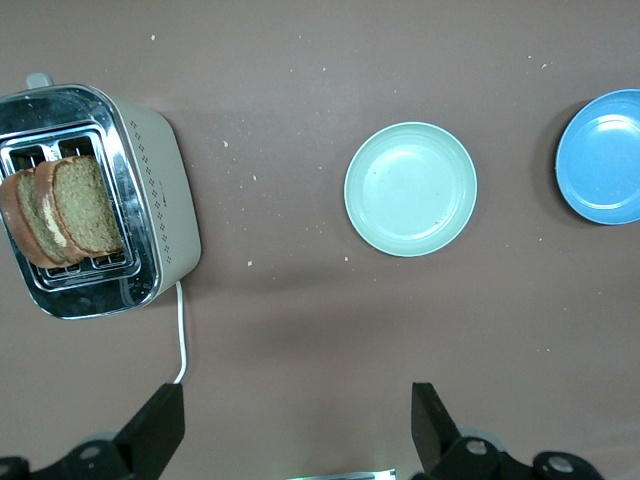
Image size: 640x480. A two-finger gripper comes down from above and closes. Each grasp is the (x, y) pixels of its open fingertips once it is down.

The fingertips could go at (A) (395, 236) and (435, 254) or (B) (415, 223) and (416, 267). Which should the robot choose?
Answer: B

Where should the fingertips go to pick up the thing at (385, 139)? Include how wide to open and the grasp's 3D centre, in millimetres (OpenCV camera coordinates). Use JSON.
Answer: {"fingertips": [[411, 230], [423, 259]], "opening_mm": 52, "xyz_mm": [147, 1, 606]}

